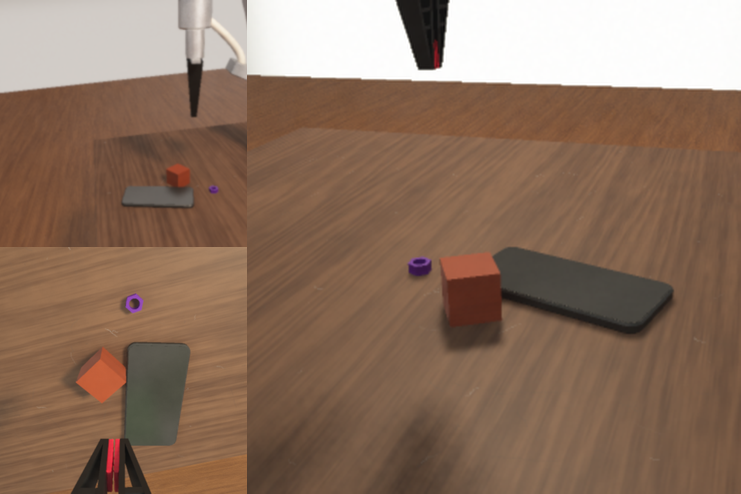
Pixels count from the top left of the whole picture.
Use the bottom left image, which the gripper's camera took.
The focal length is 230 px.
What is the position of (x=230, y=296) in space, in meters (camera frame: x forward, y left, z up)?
(0.232, -0.110, 0.076)

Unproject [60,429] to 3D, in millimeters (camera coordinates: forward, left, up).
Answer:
(304, 82, -77)

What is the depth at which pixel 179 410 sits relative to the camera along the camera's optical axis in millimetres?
284

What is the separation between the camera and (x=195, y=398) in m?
0.286

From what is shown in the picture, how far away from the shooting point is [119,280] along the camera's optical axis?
0.739 ft

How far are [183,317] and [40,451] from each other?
0.843 feet

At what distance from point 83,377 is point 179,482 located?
1.441 metres

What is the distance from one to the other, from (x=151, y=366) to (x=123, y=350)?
3.6 cm

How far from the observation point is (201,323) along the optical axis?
24.5 cm

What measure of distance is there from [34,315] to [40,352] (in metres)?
0.041

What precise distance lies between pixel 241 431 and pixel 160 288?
222mm

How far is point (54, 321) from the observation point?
24.2 centimetres

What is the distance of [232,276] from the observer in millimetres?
224

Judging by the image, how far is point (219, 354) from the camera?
260 mm

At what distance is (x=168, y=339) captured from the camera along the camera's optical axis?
0.827 feet

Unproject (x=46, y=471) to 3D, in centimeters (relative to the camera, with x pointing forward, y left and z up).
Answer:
(33.7, 11.1, -14.6)

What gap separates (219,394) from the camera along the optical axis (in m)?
0.284

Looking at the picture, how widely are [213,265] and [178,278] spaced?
3.5 centimetres
